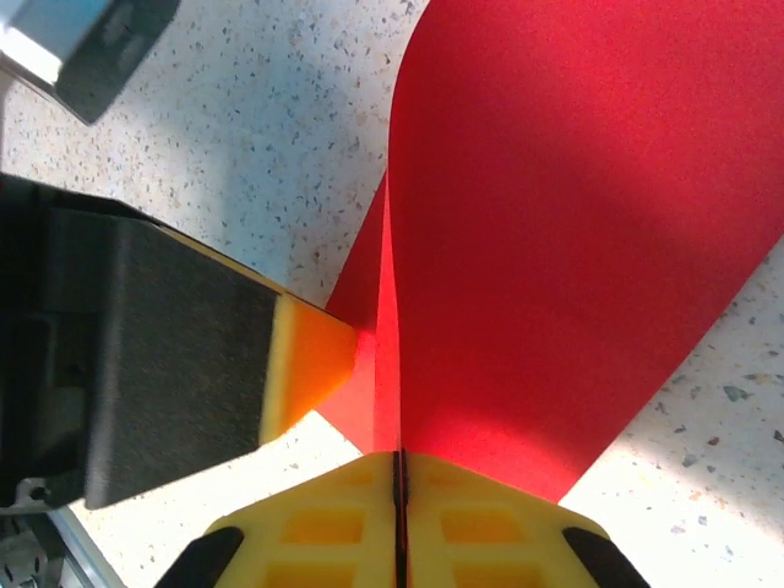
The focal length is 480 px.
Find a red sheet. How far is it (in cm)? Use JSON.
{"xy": [583, 195], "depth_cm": 11.5}
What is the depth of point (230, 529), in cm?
6.2
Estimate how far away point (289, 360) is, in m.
0.110
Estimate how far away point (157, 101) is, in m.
0.215
